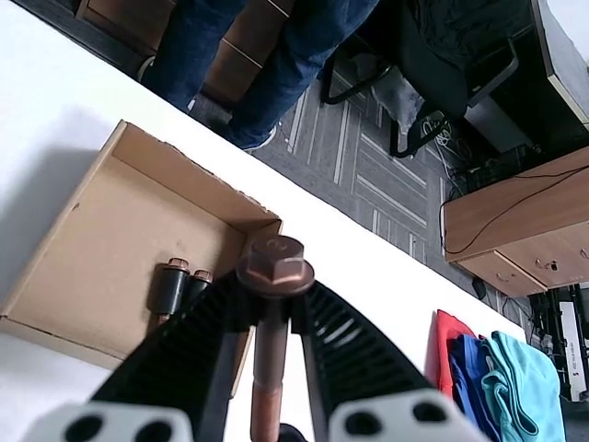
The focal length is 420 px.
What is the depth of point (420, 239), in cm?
203.1
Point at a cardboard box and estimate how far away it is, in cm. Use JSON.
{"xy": [144, 207], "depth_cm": 36.0}
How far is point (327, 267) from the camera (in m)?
0.478
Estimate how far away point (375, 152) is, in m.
2.058
